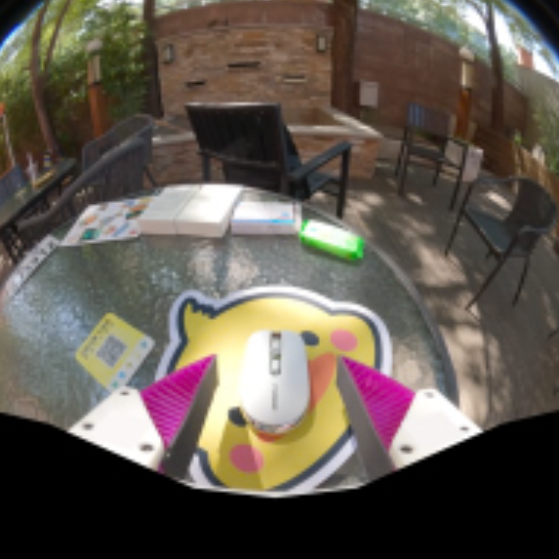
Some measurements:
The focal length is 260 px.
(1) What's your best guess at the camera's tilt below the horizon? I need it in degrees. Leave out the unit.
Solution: 46
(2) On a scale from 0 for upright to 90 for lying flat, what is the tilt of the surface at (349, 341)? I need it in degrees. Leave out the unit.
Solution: 89
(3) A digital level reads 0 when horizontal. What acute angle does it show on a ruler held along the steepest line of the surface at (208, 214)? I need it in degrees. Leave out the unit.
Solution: 3
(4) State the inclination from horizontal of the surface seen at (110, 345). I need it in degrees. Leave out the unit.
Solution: 0
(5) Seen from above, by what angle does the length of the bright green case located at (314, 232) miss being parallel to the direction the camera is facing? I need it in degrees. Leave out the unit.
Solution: 61
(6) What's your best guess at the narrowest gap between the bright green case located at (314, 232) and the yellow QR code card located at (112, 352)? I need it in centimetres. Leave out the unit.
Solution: 23.4
